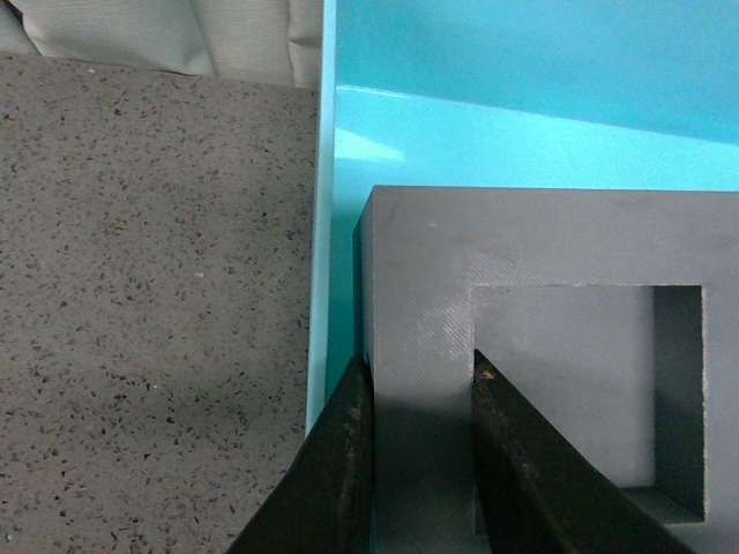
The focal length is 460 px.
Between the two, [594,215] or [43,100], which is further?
[43,100]

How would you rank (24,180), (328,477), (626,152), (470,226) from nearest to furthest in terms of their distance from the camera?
(328,477) < (470,226) < (24,180) < (626,152)

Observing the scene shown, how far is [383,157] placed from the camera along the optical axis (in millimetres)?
241

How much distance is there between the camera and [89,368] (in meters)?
0.18

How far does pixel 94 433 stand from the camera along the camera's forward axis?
176 millimetres

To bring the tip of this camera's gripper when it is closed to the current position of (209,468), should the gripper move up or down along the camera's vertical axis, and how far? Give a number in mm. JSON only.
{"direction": "down", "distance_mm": 54}

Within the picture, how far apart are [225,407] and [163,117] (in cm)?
14.5

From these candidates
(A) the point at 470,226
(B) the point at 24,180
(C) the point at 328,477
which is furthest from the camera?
(B) the point at 24,180

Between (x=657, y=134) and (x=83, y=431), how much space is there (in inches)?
13.73

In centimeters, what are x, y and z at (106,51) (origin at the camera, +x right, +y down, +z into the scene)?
(-12.1, -10.8, 21.1)

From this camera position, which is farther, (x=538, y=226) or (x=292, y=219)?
(x=292, y=219)

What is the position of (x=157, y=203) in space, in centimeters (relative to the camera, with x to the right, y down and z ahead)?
(-9.7, -3.7, 21.1)

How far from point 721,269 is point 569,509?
0.07 m

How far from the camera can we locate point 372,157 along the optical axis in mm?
240

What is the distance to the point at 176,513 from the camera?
6.85 inches

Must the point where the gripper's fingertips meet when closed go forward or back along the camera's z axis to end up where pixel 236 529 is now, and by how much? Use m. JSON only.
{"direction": "forward", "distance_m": 0.074}

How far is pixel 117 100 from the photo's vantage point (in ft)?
0.73

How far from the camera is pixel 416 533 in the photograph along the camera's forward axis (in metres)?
0.09

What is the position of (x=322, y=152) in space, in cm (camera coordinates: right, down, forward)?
(-1.2, -3.3, 11.8)

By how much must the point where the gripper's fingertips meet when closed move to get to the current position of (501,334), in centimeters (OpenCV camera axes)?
(2.0, -0.7, 0.3)

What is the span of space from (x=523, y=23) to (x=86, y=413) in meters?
0.25

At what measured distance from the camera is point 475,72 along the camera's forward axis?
0.24 meters

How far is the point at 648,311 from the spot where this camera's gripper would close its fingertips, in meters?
0.06

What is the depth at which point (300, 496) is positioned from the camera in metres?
0.06

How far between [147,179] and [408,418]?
184 mm

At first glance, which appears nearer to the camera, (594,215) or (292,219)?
(594,215)
